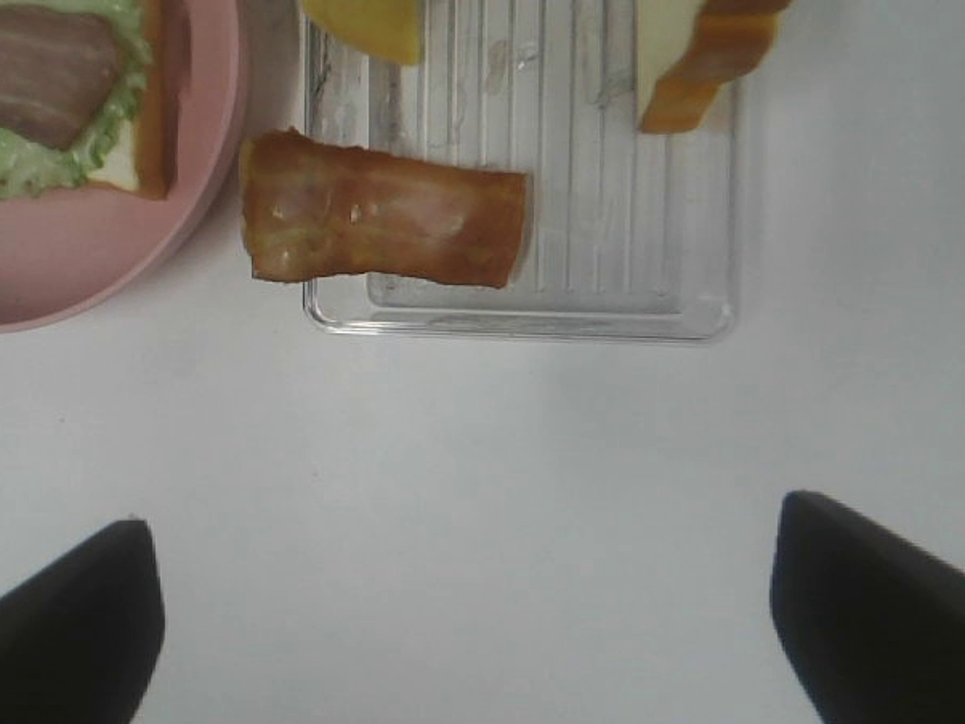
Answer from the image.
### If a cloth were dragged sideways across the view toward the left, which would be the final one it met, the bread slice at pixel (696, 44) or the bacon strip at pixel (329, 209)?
The bacon strip

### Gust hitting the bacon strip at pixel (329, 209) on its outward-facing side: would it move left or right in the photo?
Right

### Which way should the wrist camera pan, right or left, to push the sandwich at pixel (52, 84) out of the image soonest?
Right

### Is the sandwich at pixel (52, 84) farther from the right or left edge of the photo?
Right

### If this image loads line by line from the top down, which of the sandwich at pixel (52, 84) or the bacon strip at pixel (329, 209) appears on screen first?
The sandwich

